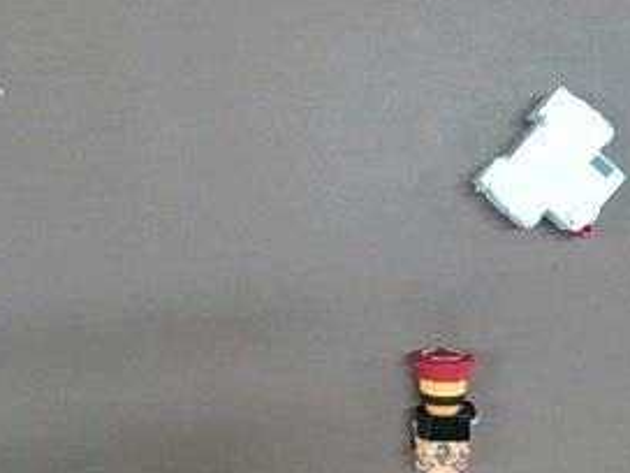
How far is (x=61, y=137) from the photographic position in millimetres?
575

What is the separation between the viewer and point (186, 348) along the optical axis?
1.896ft

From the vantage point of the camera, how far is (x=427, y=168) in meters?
0.57

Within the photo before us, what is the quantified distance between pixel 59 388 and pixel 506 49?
0.36m

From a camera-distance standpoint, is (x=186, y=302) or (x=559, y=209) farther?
(x=186, y=302)

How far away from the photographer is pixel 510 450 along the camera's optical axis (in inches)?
22.66

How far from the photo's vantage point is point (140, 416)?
0.58 m

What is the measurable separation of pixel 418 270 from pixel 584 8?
191mm

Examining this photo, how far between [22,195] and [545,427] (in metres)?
0.37

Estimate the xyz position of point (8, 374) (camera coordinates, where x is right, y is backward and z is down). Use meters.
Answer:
(-0.201, -0.581, 0.091)

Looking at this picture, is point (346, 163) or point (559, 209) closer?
point (559, 209)

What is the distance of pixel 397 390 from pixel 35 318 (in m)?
0.24

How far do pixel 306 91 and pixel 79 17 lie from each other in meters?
0.15

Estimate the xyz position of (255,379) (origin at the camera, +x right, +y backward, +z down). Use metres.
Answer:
(-0.038, -0.578, 0.093)

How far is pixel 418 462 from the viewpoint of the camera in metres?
0.56

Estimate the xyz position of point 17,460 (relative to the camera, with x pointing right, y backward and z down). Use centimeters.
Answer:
(-19.7, -58.3, 14.8)

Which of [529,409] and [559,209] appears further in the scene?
[529,409]

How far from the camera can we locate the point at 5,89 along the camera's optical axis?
1.885 feet

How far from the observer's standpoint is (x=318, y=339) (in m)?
0.58

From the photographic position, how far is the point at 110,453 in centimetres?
58.2

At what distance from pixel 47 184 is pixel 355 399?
0.24 metres
